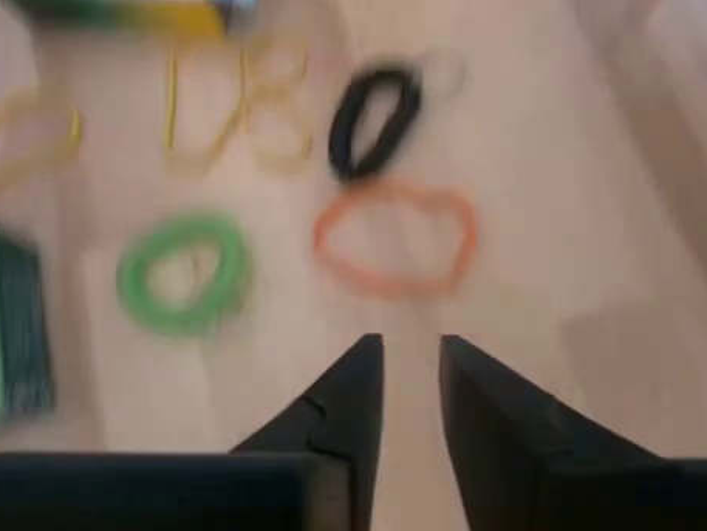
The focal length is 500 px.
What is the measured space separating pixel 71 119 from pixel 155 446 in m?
0.148

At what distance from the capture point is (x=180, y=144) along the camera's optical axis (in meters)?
0.223

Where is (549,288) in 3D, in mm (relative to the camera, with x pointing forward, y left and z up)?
(201, -80, -9)

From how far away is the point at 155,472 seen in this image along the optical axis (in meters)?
0.035

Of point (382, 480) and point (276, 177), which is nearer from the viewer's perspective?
point (382, 480)

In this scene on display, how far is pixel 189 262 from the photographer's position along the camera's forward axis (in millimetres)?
208

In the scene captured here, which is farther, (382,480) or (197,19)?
(197,19)

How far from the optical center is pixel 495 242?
0.207 m

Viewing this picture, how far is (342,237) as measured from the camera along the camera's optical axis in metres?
0.209

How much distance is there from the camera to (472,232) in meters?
0.208

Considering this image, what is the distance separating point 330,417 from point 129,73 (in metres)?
0.221

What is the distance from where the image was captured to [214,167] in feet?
0.720

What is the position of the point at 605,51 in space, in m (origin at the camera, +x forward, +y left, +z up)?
(0.228, -0.118, 0.100)

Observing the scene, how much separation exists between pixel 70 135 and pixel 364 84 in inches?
5.21

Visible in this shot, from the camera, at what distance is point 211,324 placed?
20.2 cm

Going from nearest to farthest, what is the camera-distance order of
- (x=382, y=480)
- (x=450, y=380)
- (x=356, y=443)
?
(x=356, y=443)
(x=450, y=380)
(x=382, y=480)

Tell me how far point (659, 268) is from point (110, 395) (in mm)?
226

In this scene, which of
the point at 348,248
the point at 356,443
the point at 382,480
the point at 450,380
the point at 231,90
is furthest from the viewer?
the point at 231,90

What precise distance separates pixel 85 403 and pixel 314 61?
174 millimetres

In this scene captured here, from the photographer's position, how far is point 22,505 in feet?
0.114

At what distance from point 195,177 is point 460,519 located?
0.173 meters

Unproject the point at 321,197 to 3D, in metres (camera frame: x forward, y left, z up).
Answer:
(0.214, 0.014, 0.029)

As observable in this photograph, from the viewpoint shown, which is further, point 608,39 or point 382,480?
point 608,39
